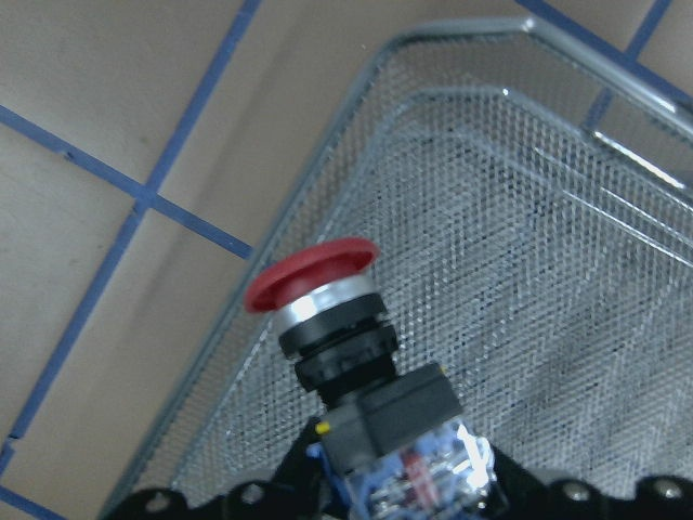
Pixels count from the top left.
[request] What's the camera's distance to the spot at (190, 255)? (in cm) Reply in plain English.
[reply] Approximately 33.7 cm.
[request] Can you tell how far the point at (326, 314) is from the camera? (in cm) Reply in plain English.
[reply] Its depth is about 14.5 cm.
[request] Distance of the spot at (139, 313) from the lens? (in cm) Reply in plain English.
[reply] Somewhere near 34.0 cm.
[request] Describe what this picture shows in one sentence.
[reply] A gripper with a red round tip is held over a silver wire mesh basket on a pale surface crossed by blue lines.
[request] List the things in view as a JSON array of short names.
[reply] ["wire mesh basket", "gripper with red round tip", "pale surface with blue lines"]
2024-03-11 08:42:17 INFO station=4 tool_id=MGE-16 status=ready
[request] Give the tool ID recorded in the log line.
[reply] MGE-16
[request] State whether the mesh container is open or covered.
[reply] It is open at the top.
